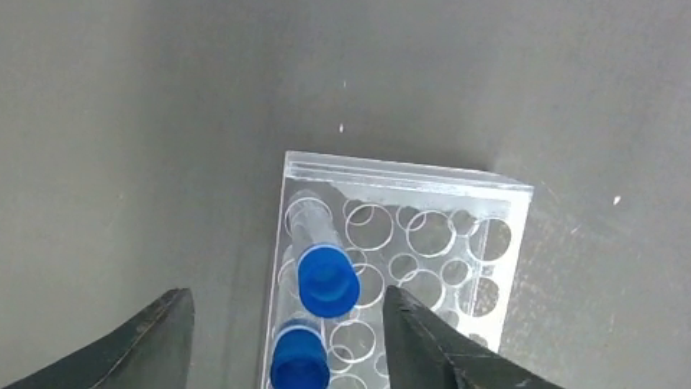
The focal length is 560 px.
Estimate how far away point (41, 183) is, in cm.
20.3
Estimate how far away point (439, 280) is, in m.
0.179
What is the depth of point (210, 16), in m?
0.191
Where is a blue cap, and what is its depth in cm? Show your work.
Pixel: (327, 280)
Edges: (328, 245), (328, 317)
Span in the image = 317 - 245 = 72 px
Physical span ~ 1.5 cm
Depth = focal length * physical span / span in the image = 560 * 1.5 / 72 = 11.7 cm
